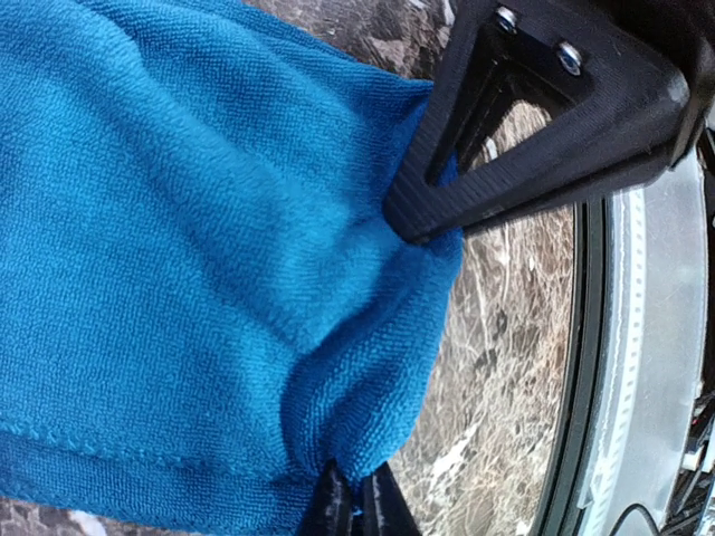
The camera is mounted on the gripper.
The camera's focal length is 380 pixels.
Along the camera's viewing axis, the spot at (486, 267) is 14.2 centimeters out.
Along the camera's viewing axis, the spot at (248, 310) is 9.1 centimeters out.
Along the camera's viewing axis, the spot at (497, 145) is 14.9 centimeters out.
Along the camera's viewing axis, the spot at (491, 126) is 11.0 centimeters out.
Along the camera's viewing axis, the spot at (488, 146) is 14.5 centimeters out.
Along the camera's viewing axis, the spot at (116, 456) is 7.4 centimeters out.
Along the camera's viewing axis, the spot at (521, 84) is 10.0 centimeters out.
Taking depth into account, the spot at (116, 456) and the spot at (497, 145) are 17.1 centimeters apart.
